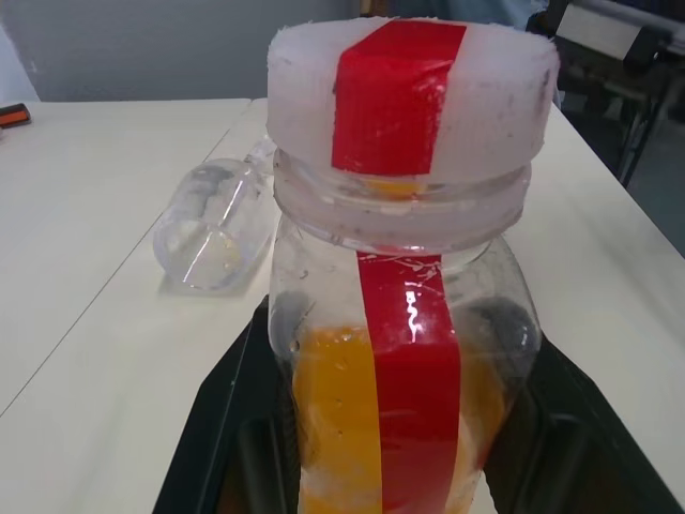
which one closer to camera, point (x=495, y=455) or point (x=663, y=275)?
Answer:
Point (x=495, y=455).
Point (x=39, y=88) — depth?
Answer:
~726 millimetres.
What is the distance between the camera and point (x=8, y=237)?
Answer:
~341 millimetres.
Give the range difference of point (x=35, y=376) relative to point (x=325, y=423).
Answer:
~164 millimetres.
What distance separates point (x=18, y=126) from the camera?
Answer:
~564 millimetres.
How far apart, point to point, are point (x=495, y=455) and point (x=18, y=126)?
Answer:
~716 millimetres.
